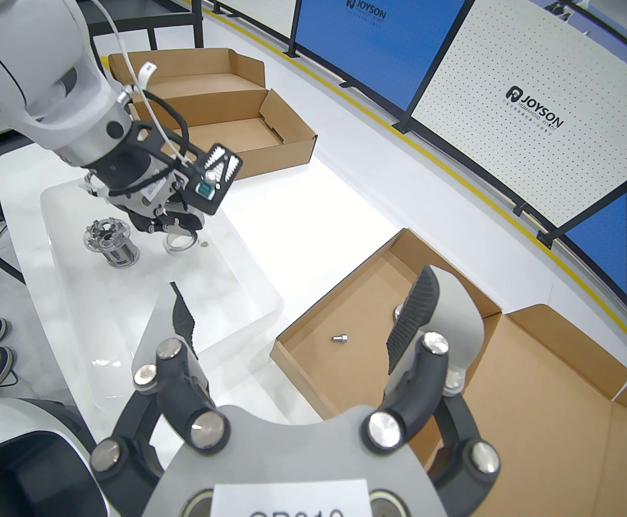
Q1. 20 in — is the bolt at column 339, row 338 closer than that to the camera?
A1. yes

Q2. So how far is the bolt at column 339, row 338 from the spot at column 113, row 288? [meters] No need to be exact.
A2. 0.32

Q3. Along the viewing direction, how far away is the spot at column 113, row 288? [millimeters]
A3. 323

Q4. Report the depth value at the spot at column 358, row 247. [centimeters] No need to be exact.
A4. 45

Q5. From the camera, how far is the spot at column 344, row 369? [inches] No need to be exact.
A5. 13

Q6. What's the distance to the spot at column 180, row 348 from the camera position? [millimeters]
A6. 79

